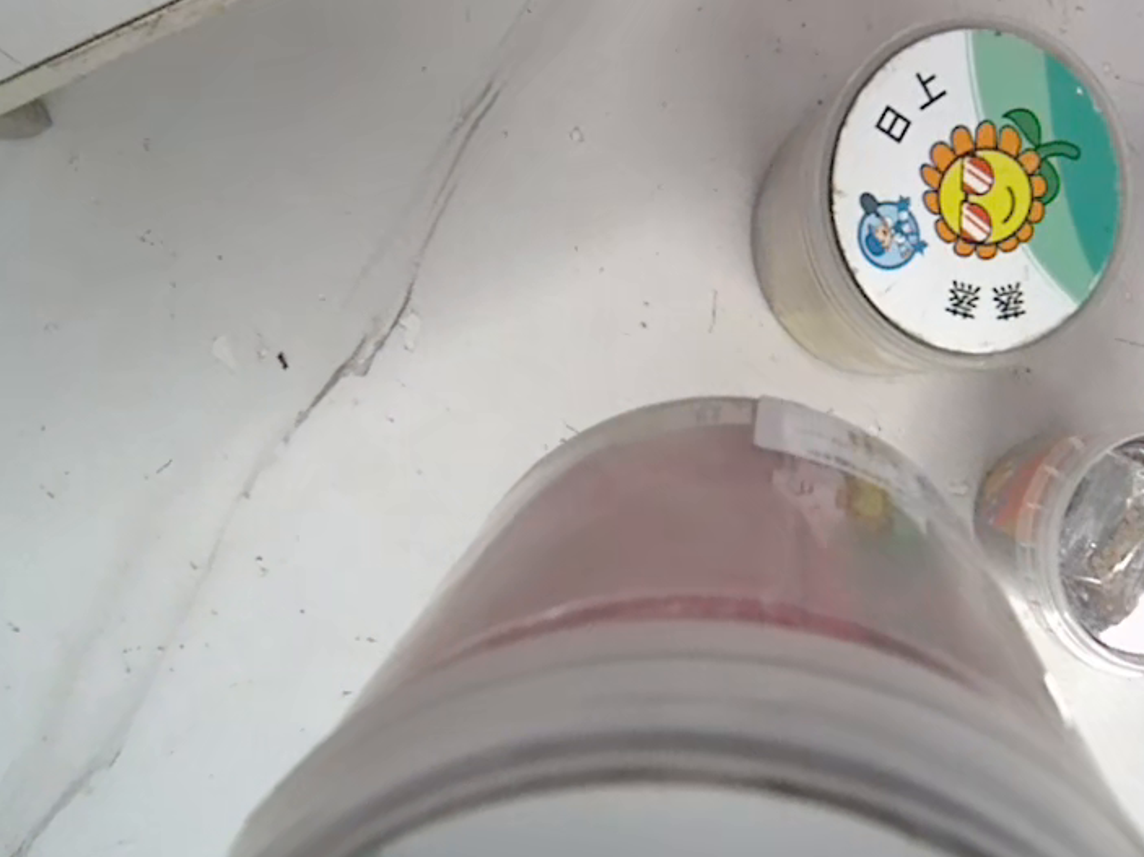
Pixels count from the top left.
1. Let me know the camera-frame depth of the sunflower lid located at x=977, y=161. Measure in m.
0.273 m
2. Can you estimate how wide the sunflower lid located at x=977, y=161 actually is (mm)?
76 mm
